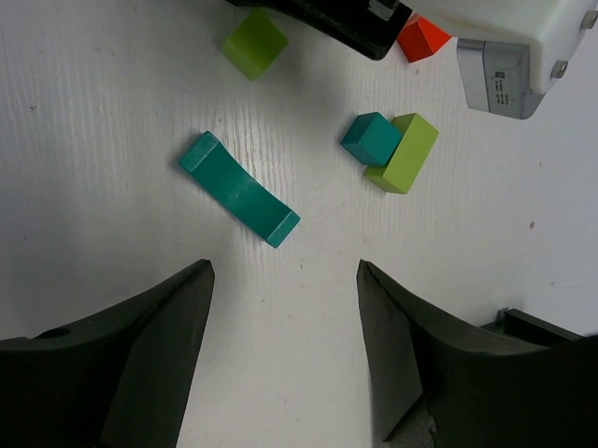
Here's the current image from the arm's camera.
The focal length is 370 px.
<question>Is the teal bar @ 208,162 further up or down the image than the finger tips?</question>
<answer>Up.</answer>
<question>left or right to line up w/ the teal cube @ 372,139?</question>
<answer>Right.</answer>
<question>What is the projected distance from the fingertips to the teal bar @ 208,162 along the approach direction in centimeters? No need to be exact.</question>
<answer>8 cm.</answer>
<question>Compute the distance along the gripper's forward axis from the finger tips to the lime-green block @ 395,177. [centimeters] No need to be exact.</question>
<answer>10 cm.</answer>
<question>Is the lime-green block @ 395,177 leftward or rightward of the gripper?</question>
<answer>Right.</answer>
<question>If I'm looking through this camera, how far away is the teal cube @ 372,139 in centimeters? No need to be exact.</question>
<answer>23 cm.</answer>
